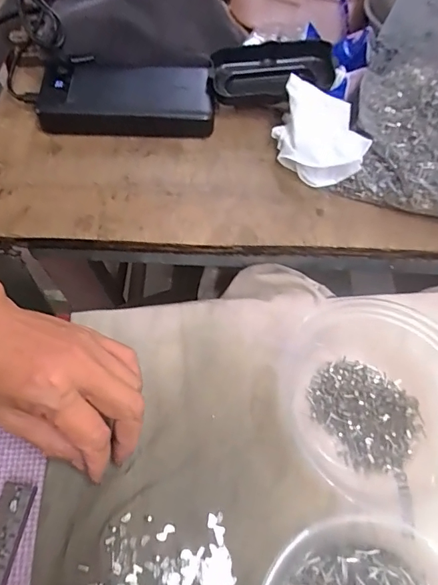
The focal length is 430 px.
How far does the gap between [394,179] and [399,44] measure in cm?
10.5

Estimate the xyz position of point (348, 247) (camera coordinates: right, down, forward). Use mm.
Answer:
(102, -35, 346)

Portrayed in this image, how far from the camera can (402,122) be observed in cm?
34.4

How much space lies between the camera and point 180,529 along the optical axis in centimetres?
25.8

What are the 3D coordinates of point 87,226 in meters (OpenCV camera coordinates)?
(-0.106, -0.053, 0.340)

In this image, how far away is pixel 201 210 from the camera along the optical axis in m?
0.35

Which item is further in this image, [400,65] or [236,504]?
[400,65]

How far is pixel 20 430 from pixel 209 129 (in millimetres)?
290

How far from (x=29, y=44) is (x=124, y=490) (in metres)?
0.43

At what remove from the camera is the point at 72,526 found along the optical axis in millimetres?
253

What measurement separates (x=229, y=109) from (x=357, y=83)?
0.12 m

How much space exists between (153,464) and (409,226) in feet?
0.89

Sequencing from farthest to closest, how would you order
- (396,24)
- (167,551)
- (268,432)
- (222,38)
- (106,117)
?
(222,38)
(106,117)
(396,24)
(268,432)
(167,551)

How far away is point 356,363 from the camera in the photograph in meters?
0.32

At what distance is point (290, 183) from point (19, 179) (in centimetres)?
23.0

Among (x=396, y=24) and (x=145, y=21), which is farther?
(x=145, y=21)

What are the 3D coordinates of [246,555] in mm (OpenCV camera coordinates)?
(16, 158, 253)

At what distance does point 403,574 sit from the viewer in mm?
236

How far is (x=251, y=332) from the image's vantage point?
0.33 m

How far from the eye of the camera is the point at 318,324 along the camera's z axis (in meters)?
0.34

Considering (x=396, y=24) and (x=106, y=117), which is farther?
(x=106, y=117)

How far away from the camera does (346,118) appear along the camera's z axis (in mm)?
380

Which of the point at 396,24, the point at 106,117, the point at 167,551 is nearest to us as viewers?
the point at 167,551
